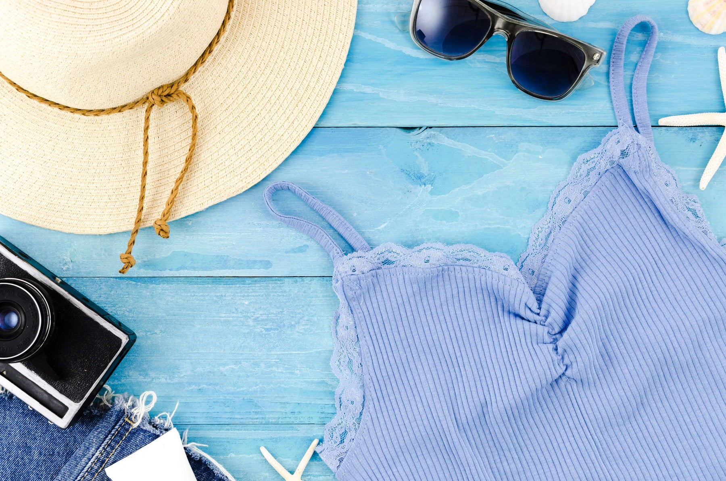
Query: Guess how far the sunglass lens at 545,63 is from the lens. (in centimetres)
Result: 44.6 centimetres.
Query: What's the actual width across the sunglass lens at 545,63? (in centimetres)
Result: 5.3 centimetres.
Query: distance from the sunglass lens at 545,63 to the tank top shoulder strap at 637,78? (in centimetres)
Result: 7.7 centimetres.
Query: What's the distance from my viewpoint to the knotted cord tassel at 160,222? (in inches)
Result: 16.6 inches.
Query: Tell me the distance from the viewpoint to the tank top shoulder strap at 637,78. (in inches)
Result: 18.2 inches.
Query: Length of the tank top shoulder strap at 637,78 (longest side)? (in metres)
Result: 0.084 metres.
